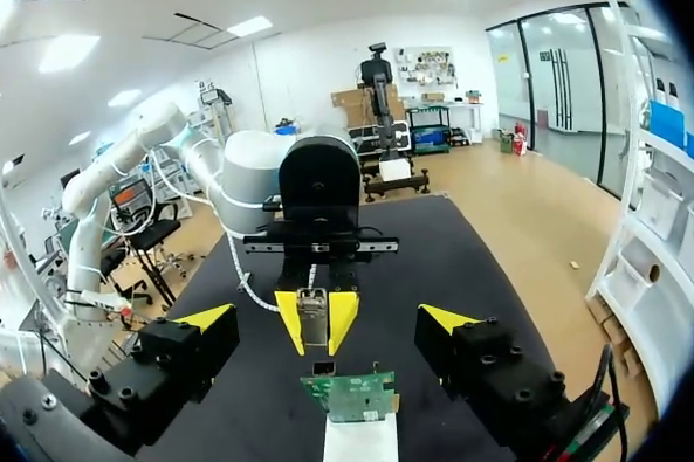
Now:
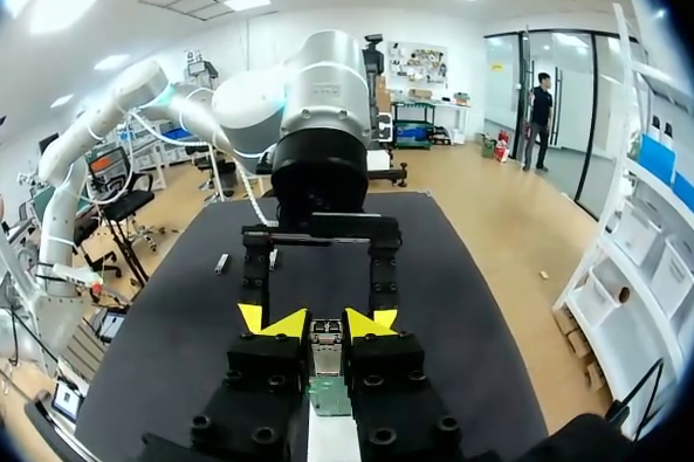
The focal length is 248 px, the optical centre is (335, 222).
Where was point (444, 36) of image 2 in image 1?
[446, 36]
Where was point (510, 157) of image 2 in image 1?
[529, 149]
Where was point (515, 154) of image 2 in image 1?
[533, 146]
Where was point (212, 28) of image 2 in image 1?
[219, 56]
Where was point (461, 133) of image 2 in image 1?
[478, 132]
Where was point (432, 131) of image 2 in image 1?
[449, 133]
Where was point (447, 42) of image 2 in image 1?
[451, 41]
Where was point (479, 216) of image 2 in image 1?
[504, 214]
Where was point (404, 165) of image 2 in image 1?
[425, 171]
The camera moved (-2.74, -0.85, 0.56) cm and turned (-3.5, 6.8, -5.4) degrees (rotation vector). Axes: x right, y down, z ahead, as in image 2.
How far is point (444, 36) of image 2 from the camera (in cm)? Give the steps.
Same point in image 1: (446, 36)
Lens distortion: too large to triangulate
Estimated depth ≈ 284.7 cm
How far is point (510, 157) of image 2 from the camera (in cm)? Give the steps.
Same point in image 1: (529, 149)
Lens distortion: too large to triangulate
Estimated depth ≈ 328.6 cm
